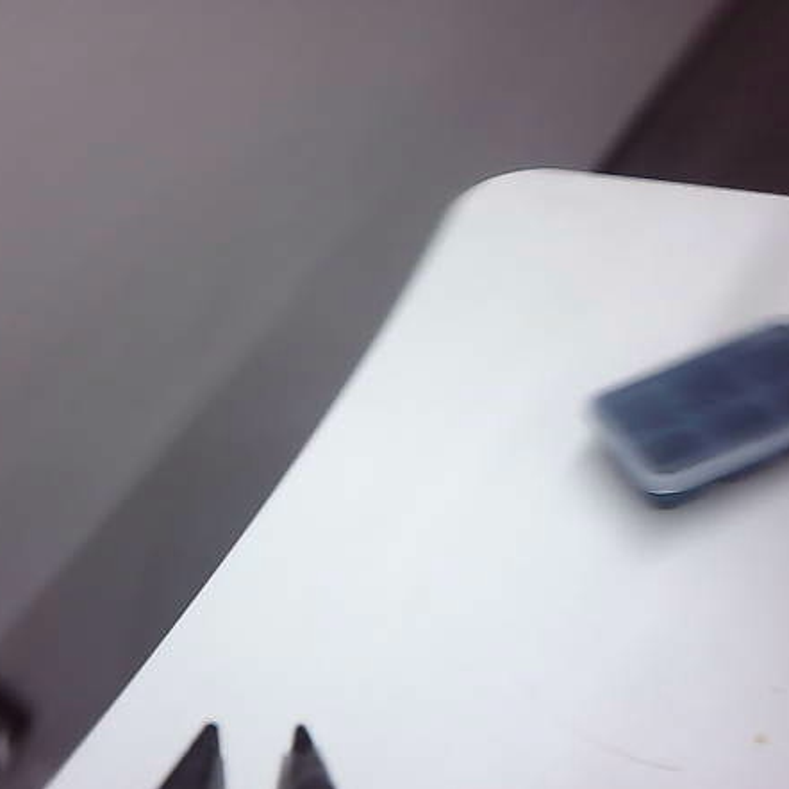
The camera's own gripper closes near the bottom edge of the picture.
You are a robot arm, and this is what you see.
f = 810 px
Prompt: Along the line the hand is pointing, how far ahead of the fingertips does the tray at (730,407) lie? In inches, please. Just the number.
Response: 10.9

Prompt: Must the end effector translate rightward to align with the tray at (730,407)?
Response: yes

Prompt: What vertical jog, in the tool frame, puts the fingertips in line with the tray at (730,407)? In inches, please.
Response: 3.8 down

